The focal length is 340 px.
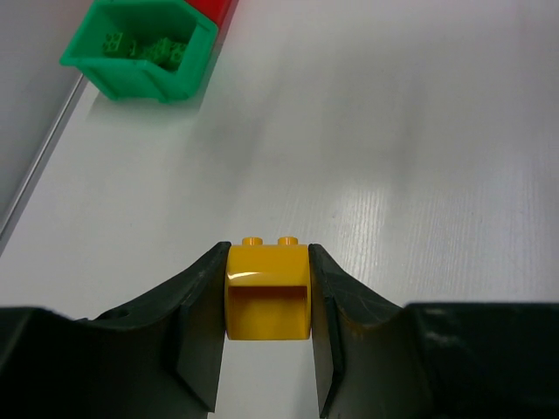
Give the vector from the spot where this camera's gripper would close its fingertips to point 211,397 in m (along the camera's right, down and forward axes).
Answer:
(-0.017, 0.044, -0.039)

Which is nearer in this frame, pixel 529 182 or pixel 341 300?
pixel 341 300

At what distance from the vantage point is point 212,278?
11.2cm

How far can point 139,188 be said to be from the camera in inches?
17.44

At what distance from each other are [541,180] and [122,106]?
53.8cm

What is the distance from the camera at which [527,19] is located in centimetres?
39.9

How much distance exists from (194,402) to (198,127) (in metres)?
0.413

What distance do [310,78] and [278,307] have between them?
0.380 meters

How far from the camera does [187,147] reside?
1.474ft

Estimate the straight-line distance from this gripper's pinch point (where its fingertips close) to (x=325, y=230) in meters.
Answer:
0.222

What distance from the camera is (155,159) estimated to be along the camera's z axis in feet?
1.490

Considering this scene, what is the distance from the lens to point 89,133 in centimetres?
50.1

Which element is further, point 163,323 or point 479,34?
point 479,34

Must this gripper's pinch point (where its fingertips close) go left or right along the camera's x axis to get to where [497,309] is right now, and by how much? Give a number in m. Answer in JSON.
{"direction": "right", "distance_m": 0.027}

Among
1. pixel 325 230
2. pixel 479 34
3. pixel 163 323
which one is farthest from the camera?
pixel 479 34

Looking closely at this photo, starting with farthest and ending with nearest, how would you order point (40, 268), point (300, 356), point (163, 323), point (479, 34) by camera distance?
point (40, 268) > point (479, 34) > point (300, 356) > point (163, 323)

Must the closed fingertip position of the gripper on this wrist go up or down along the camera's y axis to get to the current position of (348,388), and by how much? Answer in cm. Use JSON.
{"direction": "down", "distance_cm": 1.8}

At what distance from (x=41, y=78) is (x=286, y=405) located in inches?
23.59

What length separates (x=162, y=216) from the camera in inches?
16.52

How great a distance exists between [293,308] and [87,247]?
0.388 meters

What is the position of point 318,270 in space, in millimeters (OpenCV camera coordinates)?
(12, 18, 111)

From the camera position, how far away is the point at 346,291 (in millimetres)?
92

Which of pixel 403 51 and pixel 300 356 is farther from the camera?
pixel 403 51

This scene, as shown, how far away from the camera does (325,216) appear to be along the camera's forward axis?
37.1 centimetres

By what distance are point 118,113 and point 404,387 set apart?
1.816ft

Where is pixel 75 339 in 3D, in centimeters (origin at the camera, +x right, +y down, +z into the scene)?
(-2.6, 1.6, 4.3)

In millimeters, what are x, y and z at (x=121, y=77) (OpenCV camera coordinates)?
(-214, -183, 453)
